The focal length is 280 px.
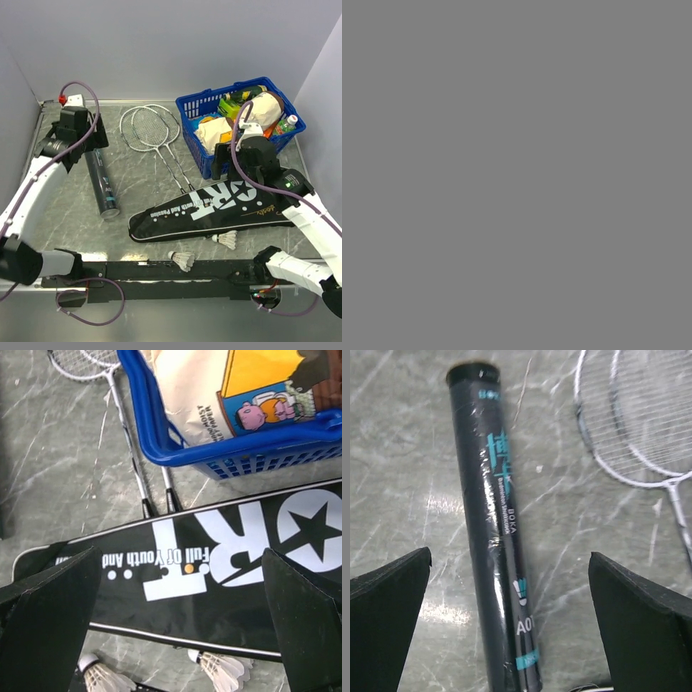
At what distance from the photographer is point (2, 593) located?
0.091 m

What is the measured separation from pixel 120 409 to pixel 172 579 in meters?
0.274

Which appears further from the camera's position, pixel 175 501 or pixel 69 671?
pixel 175 501

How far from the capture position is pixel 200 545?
0.360 meters

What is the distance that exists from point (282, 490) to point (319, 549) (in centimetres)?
8.7

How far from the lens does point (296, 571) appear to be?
0.338 ft

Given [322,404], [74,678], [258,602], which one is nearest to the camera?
[322,404]

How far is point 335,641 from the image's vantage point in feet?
0.229

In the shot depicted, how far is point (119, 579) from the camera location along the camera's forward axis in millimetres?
387

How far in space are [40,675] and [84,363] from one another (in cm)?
49.7

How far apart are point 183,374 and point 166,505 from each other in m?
0.240

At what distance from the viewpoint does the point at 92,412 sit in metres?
0.458

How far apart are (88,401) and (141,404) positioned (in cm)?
29.6

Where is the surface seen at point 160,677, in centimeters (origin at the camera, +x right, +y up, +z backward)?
(-1.5, -22.1, -39.6)

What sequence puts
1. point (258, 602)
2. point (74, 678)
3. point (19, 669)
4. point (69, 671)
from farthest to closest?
point (74, 678), point (258, 602), point (69, 671), point (19, 669)

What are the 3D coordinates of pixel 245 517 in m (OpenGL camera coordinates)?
(0.096, 0.005, -0.356)

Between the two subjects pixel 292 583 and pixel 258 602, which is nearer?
pixel 292 583

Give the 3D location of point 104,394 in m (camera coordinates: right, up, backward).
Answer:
(-0.107, 0.204, -0.456)

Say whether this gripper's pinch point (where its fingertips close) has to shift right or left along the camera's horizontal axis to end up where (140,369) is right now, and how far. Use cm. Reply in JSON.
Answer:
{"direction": "left", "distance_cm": 2.9}

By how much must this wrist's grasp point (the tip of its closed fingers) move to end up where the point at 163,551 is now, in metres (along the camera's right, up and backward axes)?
(-0.015, -0.023, -0.220)

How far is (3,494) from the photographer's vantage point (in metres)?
0.487

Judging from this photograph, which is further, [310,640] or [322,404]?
[322,404]

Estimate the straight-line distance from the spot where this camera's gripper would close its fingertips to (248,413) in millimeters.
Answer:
109

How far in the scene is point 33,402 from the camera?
0.488 meters

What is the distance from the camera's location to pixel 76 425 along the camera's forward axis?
0.463 metres

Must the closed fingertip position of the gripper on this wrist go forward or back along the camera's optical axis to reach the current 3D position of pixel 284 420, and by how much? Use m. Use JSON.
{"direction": "forward", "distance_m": 0.034}

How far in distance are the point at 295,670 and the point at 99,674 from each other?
1.167ft
